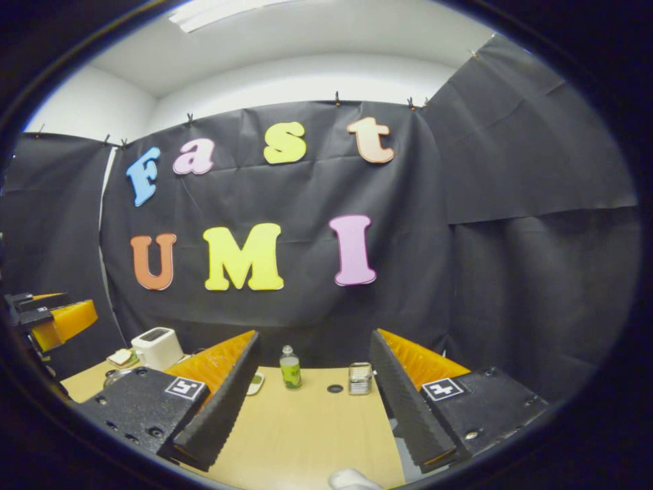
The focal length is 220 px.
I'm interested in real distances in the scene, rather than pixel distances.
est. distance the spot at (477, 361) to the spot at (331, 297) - 70.7 cm
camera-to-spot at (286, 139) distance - 93.4 cm
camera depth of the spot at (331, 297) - 87.1 cm
